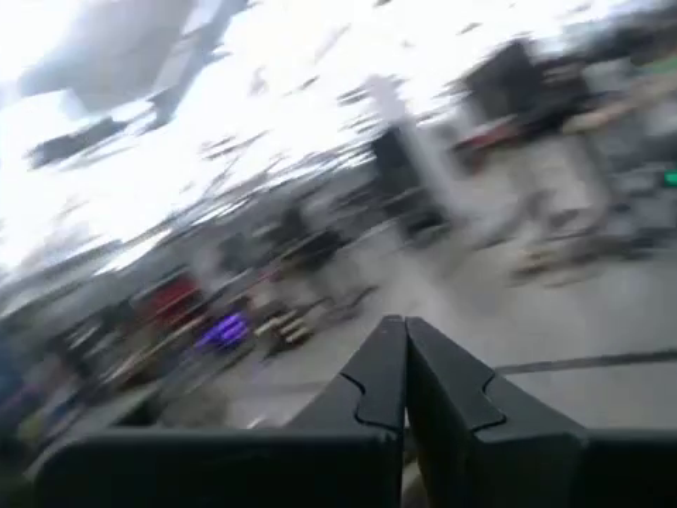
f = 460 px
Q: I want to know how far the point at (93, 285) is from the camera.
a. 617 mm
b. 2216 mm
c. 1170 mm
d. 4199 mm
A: d.
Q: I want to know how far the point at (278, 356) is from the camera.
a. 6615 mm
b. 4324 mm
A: b.
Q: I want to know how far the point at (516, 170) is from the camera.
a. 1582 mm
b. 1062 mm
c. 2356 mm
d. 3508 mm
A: d.
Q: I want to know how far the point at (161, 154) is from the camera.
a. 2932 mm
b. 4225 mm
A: b.
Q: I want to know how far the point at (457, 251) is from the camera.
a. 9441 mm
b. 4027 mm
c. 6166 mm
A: b.
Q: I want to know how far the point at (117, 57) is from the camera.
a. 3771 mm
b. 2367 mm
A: a.
